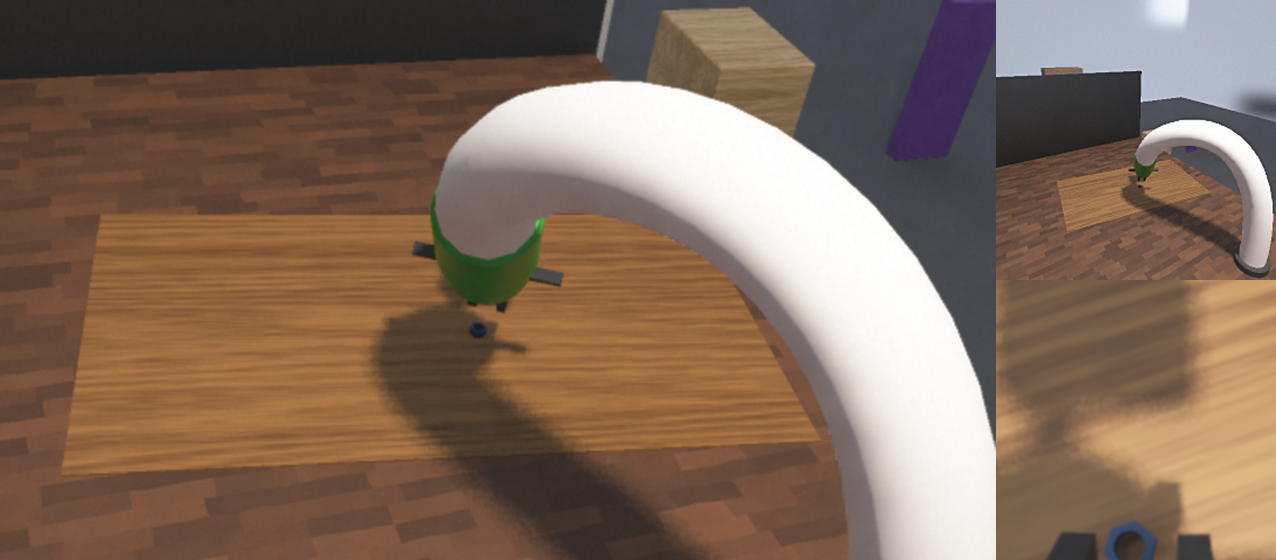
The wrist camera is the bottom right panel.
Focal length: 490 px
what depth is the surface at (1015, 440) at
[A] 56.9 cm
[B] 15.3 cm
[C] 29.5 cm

B

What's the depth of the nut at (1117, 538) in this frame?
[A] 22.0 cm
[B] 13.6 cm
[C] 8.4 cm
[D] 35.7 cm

B

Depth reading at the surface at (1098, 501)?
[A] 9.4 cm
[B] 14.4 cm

B

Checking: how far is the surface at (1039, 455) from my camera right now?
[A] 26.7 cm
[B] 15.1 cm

B

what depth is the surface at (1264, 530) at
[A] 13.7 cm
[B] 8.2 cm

A

